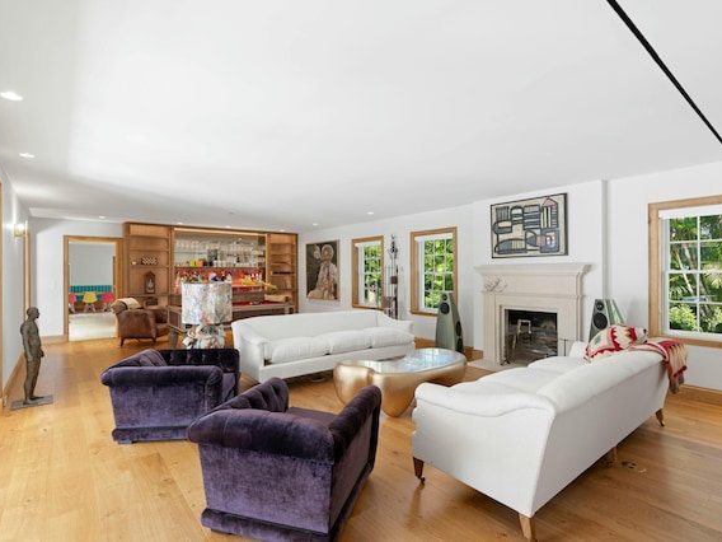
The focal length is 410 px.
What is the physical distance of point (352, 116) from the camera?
2.82m

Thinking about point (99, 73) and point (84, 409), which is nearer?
point (99, 73)

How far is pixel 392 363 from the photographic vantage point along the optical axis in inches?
160

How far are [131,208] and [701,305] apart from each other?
765cm

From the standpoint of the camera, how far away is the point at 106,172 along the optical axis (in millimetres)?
4276

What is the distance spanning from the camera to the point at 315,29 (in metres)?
1.82

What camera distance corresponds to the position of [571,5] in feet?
5.53

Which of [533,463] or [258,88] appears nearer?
[533,463]

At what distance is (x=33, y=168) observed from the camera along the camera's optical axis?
4184mm

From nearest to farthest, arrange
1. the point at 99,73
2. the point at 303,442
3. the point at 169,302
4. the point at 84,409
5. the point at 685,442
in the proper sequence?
the point at 303,442
the point at 99,73
the point at 685,442
the point at 84,409
the point at 169,302

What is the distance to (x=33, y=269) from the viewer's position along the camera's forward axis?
290 inches

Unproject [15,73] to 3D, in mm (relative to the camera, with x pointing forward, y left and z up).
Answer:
(2198, 1901, 1088)

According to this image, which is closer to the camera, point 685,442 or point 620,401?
point 620,401

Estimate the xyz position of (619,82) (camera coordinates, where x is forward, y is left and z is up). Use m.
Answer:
(2.36, -1.48, 1.08)

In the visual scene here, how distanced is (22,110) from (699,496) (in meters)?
4.89

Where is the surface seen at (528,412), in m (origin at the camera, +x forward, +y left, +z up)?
(1.86, -0.76, -0.65)

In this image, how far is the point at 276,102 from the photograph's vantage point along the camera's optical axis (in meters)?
2.57

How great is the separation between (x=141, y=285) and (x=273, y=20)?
790 cm

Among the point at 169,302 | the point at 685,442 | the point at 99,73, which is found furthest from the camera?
the point at 169,302

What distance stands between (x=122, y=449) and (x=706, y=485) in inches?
153

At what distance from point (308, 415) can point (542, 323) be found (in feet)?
13.1

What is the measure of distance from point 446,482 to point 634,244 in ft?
11.9

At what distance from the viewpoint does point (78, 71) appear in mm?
2173
